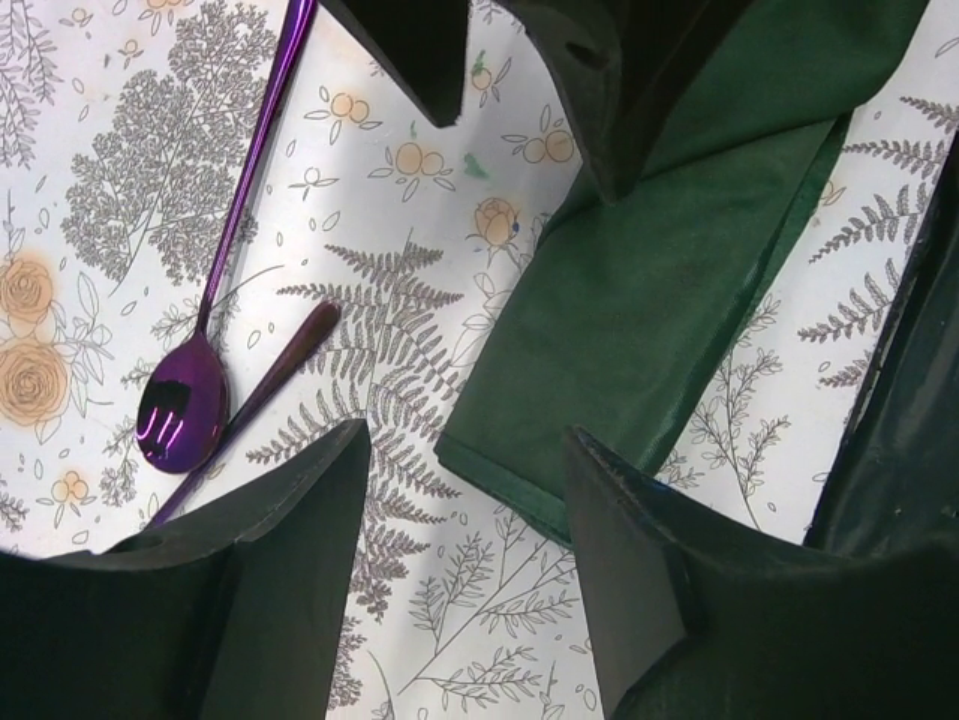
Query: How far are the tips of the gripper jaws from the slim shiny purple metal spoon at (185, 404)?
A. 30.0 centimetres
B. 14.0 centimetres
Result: B
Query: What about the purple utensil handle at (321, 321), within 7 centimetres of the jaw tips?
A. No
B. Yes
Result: A
